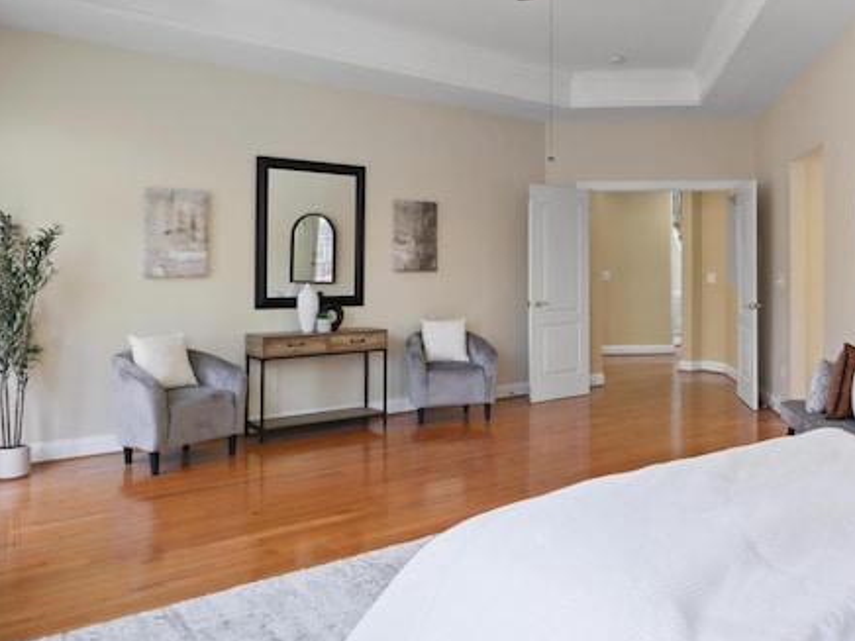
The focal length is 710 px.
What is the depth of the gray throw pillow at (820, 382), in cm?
411.7
